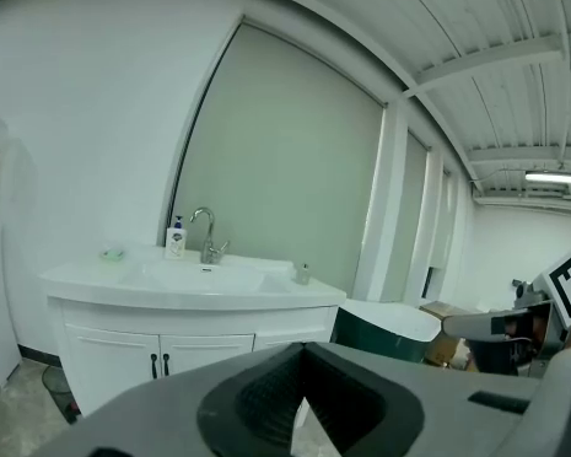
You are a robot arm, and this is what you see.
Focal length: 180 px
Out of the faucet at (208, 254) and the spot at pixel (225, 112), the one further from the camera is the spot at pixel (225, 112).
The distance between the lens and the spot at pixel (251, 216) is 119.2 centimetres.
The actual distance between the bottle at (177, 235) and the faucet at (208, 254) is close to 17.2 centimetres.
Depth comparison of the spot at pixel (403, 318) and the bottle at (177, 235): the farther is the spot at pixel (403, 318).
